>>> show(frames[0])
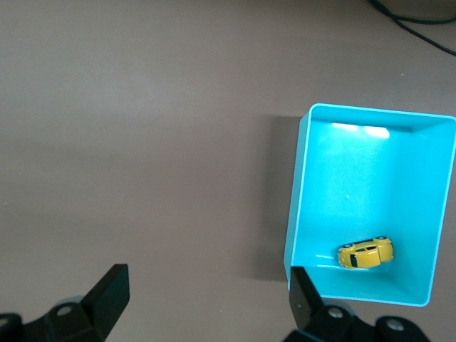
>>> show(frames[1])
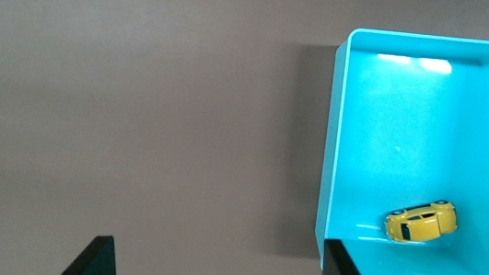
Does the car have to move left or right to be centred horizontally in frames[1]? left
